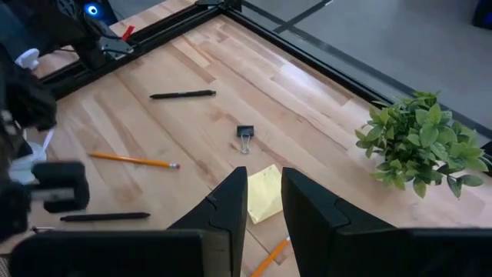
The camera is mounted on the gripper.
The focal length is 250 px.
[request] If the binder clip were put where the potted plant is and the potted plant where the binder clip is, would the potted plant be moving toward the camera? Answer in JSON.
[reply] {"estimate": "no"}
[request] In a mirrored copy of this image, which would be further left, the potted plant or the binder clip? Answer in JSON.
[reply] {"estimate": "the potted plant"}
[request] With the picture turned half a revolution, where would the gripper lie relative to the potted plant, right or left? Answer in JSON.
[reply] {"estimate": "right"}
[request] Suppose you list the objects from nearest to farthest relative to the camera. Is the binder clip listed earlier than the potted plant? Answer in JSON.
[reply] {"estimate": "no"}
